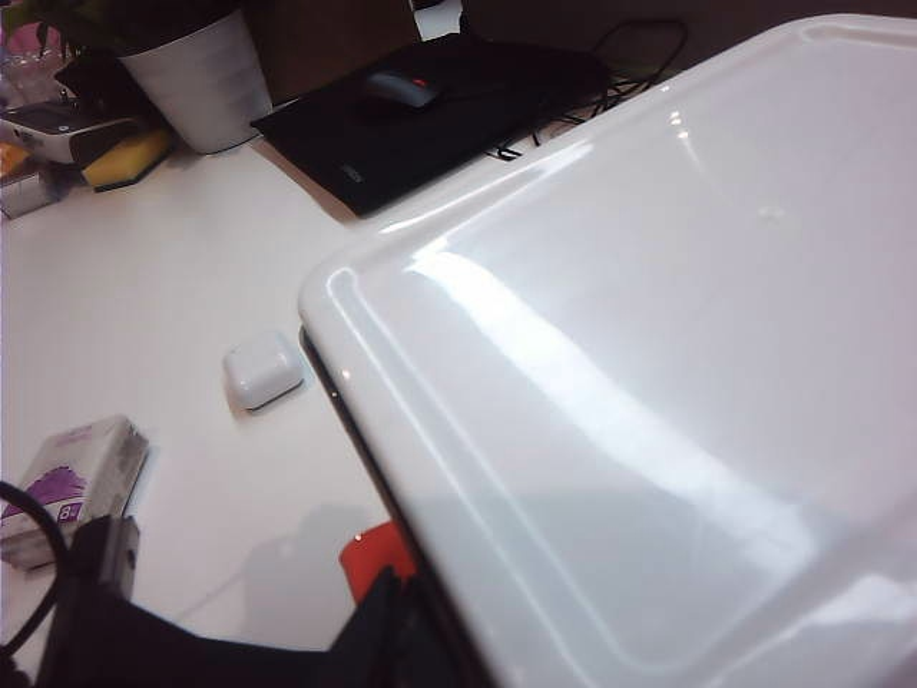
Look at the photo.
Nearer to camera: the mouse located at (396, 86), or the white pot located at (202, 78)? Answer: mouse
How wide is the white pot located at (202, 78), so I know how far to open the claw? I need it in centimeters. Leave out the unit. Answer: 13.1
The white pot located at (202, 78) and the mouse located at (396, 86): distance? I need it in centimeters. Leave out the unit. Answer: 27.6
